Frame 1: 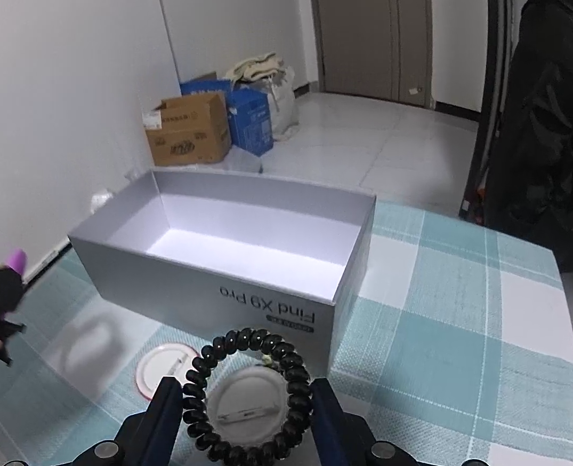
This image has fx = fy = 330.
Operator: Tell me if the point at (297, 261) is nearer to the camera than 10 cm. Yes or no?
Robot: no
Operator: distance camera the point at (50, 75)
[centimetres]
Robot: around 72.5 cm
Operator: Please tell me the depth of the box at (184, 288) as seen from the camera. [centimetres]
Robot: around 16.5 cm
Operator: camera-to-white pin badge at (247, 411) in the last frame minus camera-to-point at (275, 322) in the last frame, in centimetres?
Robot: around -2.5 cm
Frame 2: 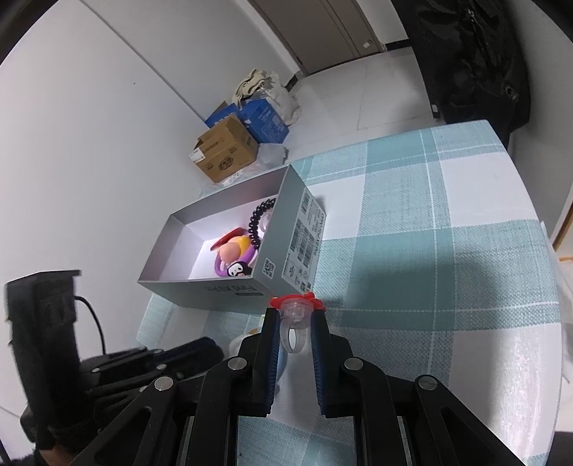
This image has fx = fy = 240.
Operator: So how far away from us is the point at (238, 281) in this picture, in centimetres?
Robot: around 13.7 cm
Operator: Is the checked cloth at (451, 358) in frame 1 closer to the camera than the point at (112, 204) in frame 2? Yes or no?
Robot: yes
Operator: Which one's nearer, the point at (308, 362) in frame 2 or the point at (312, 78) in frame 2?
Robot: the point at (308, 362) in frame 2
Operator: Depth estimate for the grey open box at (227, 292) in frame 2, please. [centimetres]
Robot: around 15.8 cm
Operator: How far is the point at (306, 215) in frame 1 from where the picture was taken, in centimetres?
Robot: around 22.7 cm
